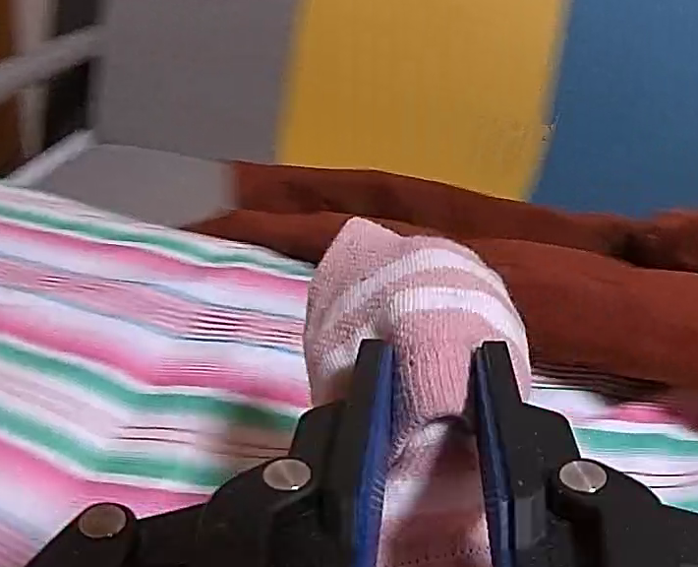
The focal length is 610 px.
How far from the camera would you say the pink-and-white striped sock at pixel (413, 308) is?
13.2 centimeters.

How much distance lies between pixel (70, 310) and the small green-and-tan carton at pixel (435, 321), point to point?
Not found.

